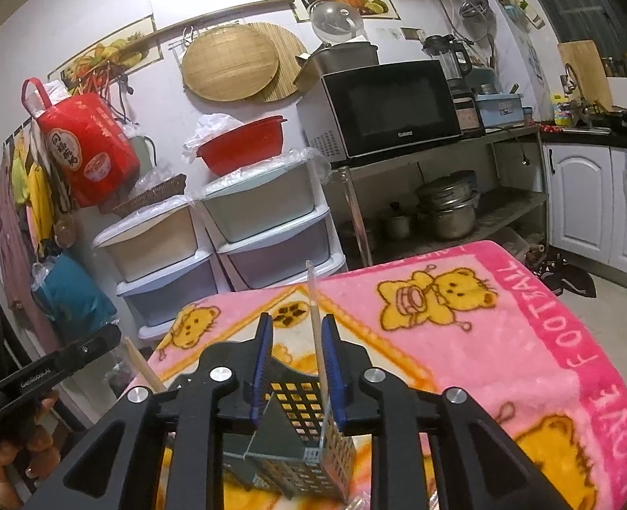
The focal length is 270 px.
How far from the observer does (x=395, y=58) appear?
3.446 feet

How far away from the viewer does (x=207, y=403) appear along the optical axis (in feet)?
0.213

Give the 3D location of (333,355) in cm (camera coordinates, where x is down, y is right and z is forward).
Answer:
(3.5, 0.7, 9.1)

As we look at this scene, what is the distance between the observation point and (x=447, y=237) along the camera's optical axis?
93.7cm

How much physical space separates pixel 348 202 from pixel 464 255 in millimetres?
344

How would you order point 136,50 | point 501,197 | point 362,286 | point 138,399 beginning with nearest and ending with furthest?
point 138,399, point 362,286, point 136,50, point 501,197

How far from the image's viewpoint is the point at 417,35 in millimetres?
1035

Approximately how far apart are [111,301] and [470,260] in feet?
4.286

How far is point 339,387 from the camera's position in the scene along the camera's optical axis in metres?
0.077

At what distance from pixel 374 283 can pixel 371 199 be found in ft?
2.310

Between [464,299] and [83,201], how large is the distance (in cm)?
115.1

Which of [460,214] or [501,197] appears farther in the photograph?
[501,197]

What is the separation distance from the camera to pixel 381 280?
56.1 cm

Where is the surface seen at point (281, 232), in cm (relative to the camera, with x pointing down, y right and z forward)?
(-6.0, -8.6, 72.9)

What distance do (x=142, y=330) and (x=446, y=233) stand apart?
112.2cm

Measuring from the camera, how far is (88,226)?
838 mm

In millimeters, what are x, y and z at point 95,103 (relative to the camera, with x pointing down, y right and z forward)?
(-549, -770, 625)

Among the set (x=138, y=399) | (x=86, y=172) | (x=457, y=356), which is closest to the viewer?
(x=138, y=399)

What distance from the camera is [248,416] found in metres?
0.066

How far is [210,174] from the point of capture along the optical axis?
0.961 meters

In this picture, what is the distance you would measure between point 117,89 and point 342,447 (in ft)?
4.295

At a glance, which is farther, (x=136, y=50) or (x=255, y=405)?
(x=136, y=50)

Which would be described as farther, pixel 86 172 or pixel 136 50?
pixel 136 50
